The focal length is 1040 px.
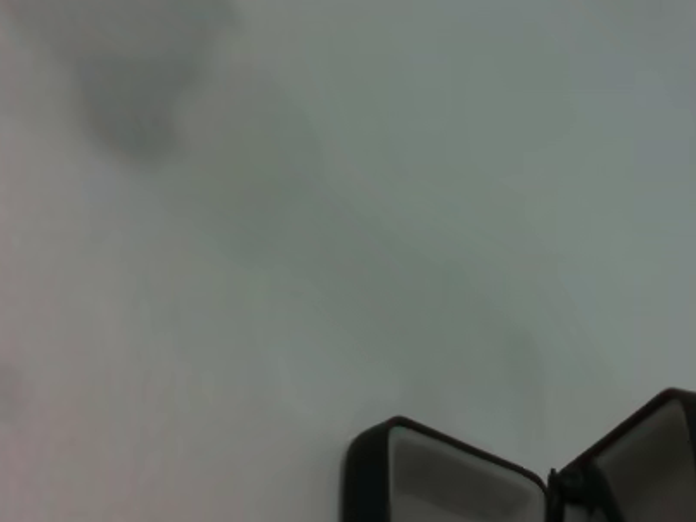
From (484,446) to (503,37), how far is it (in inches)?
7.11

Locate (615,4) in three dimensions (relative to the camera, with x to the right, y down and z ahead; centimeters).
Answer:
(13.3, -12.8, 51.2)

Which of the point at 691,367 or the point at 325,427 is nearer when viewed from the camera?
the point at 325,427

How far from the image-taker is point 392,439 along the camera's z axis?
10.00 inches

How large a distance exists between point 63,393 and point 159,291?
36mm

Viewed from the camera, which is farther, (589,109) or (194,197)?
(589,109)

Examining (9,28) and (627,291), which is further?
(627,291)

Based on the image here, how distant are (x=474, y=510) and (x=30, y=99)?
0.15m

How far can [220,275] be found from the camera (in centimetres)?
25.1

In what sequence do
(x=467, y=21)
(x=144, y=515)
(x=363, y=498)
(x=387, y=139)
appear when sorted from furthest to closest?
1. (x=467, y=21)
2. (x=387, y=139)
3. (x=363, y=498)
4. (x=144, y=515)

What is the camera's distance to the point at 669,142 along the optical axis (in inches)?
19.28

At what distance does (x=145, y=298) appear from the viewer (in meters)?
0.23

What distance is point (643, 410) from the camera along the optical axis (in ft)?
0.84

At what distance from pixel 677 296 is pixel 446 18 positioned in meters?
0.15

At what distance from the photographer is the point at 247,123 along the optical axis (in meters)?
0.28

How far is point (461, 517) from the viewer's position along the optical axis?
27.0 centimetres

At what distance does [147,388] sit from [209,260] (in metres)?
0.04

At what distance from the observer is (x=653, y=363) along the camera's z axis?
39.6 centimetres

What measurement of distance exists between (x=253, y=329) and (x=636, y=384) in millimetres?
185

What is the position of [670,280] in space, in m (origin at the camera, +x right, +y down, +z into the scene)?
(0.136, 0.008, 0.434)

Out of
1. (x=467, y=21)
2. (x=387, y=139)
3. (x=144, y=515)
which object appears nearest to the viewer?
(x=144, y=515)

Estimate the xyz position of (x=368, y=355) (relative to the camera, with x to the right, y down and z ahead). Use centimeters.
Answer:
(0.6, 2.5, 27.9)

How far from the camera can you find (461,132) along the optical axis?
1.178 feet
